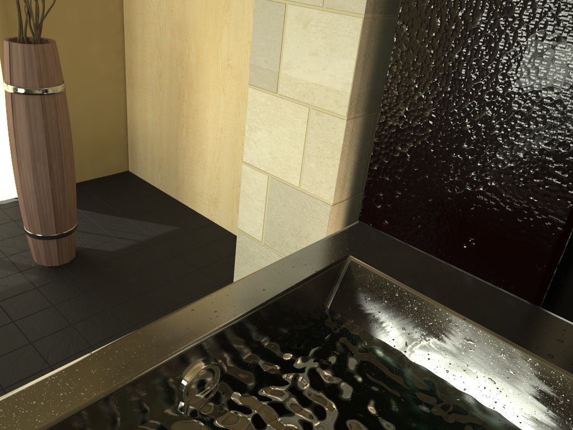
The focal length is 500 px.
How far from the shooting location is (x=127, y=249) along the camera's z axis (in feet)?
8.03

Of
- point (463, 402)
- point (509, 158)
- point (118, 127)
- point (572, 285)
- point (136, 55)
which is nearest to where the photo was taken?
point (463, 402)

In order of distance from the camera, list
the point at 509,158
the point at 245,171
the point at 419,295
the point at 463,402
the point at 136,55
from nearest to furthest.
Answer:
1. the point at 463,402
2. the point at 419,295
3. the point at 509,158
4. the point at 245,171
5. the point at 136,55

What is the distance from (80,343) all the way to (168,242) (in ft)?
2.59

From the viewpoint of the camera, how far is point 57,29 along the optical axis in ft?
8.60

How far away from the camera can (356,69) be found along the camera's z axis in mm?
1531

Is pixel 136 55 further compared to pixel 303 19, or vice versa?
pixel 136 55

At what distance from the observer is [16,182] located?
2082 millimetres

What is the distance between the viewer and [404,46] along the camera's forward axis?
1.41 metres

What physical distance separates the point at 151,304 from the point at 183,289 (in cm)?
17

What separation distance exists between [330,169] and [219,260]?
3.21 feet

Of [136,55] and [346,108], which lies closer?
[346,108]

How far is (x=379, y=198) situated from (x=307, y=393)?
0.82 meters

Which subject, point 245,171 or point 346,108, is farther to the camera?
point 245,171

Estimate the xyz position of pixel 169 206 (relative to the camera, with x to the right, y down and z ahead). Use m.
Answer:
(-0.69, -0.01, 2.90)

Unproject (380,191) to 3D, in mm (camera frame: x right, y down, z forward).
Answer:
(302, -51, 1601)

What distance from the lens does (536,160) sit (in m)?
1.25

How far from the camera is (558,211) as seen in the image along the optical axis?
1.25 meters

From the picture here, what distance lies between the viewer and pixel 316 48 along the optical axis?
1603 mm

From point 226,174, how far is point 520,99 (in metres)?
1.64

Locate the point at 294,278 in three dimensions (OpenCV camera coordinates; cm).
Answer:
(2, 15, 106)

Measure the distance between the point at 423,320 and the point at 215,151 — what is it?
178cm

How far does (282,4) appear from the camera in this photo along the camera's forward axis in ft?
5.40
